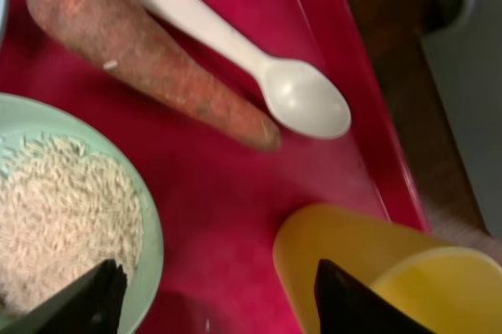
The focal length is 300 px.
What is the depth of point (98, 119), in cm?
15.2
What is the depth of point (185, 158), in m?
0.164
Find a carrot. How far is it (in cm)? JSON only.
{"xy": [154, 67], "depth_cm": 12.7}
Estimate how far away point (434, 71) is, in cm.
18.0
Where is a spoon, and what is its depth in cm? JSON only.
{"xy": [296, 89], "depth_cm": 15.5}
